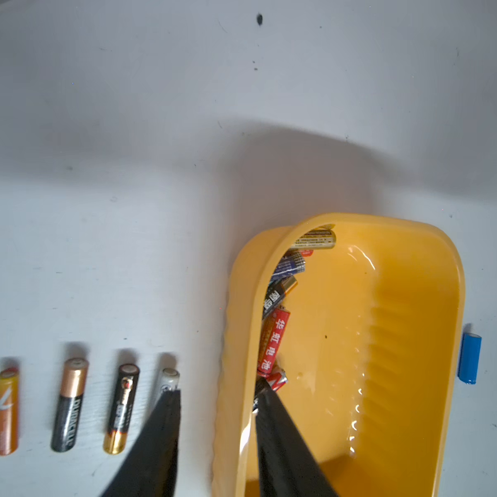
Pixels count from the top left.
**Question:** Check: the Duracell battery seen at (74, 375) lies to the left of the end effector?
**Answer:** yes

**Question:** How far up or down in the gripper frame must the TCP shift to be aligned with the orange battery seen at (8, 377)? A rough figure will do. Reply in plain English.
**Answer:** In the end effector's frame, the vertical correction needed to align with the orange battery seen at (8, 377) is 4 centimetres down.

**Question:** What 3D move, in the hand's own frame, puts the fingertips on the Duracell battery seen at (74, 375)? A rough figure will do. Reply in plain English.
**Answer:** Shift 9 centimetres to the left, 5 centimetres down and 5 centimetres forward.

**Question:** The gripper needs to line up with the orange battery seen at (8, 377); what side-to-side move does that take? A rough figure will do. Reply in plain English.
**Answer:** Around 12 centimetres to the left.

